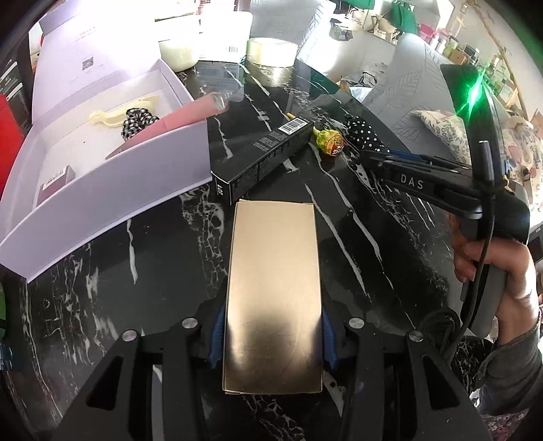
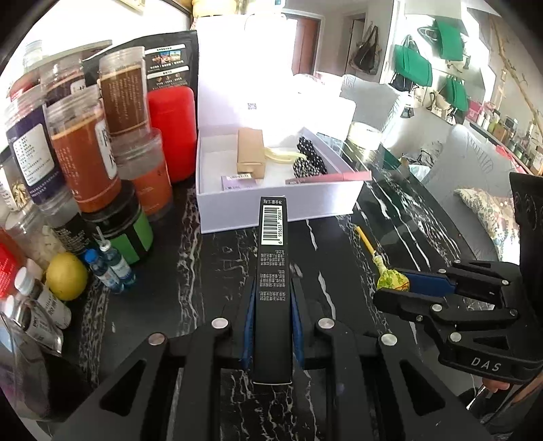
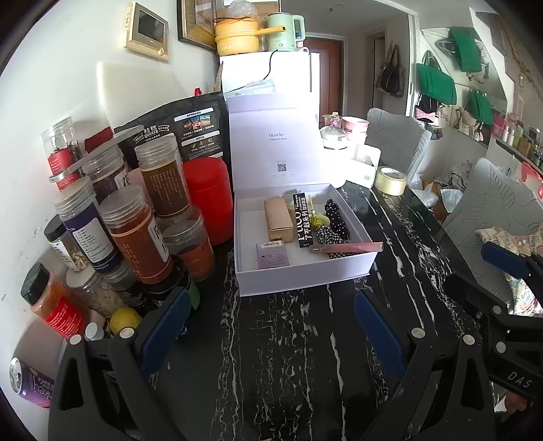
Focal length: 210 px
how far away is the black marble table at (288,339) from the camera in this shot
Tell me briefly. Looks like 25.7 centimetres.
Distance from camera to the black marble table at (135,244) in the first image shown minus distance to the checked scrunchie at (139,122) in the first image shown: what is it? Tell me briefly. Depth difference is -2.6 centimetres.
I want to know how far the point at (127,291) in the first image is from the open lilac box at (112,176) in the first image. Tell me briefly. Somewhere around 7.7 centimetres.
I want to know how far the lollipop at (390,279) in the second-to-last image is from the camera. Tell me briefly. 13.3 centimetres or so.
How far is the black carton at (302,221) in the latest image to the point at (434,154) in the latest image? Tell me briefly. It comes to 226.8 centimetres.
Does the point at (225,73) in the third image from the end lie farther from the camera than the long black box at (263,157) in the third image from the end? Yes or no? yes
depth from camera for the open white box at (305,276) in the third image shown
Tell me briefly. That's 30.5 centimetres.
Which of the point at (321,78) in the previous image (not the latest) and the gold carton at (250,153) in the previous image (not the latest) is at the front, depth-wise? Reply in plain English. the gold carton at (250,153) in the previous image (not the latest)
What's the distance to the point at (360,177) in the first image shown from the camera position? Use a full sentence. The camera is 19.4 centimetres from the point at (360,177) in the first image shown.
